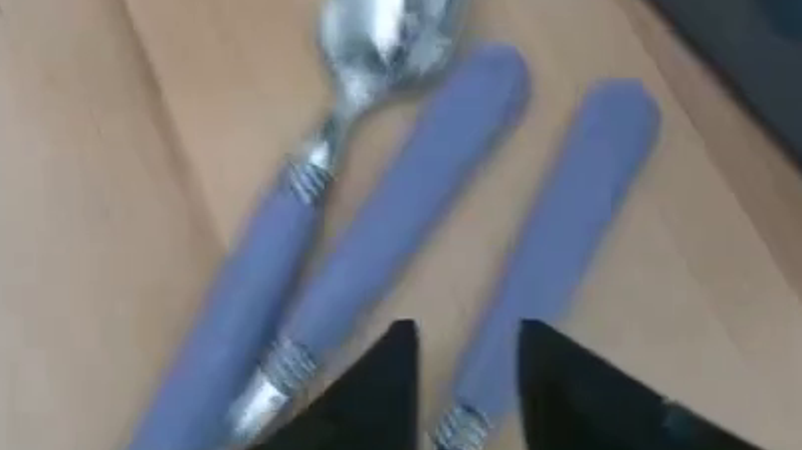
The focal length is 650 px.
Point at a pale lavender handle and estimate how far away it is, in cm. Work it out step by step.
Location: (611, 136)
Edges: (474, 409), (638, 81)
Apparent span = √((638 − 474)² + (409 − 81)²) = 367 px
True span ≈ 8.7 cm
Depth = focal length × true span / apparent span = 650 × 8.7 / 367 = 15.4 cm
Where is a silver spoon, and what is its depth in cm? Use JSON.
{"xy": [391, 20], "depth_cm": 14.8}
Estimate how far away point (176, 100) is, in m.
0.156
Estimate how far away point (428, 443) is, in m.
0.134
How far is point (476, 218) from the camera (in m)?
0.148
